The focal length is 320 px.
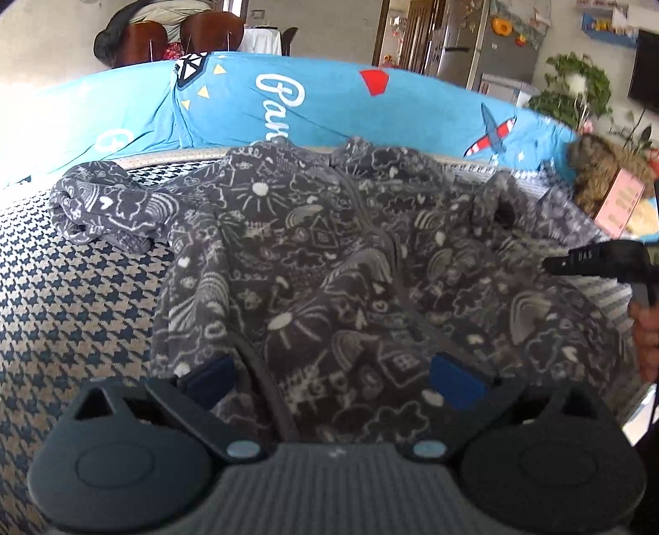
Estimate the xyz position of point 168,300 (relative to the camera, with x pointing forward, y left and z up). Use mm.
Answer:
(196, 112, -22)

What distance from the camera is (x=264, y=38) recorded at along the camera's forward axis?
1.552 metres

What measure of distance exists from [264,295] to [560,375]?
0.231m

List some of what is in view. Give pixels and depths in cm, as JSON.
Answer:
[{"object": "dark grey fleece jacket", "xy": [329, 253], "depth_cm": 28.3}, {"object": "houndstooth cover", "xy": [76, 295], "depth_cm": 21.4}]

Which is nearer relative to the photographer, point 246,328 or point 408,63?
point 246,328

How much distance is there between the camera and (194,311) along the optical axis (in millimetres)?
180

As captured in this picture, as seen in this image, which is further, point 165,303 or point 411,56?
point 411,56

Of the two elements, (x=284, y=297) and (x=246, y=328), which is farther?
(x=284, y=297)

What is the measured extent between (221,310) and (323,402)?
0.086 m

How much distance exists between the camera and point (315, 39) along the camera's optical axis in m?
3.256

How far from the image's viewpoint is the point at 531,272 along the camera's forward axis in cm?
27.4

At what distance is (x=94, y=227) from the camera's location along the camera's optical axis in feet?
0.785

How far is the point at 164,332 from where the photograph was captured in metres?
0.178

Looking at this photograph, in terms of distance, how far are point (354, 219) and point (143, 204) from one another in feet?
0.689

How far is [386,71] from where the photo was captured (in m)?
0.512

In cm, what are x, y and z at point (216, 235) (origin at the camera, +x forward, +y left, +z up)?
(24.8, 9.4, 2.7)

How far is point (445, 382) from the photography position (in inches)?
4.58

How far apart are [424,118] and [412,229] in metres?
0.370
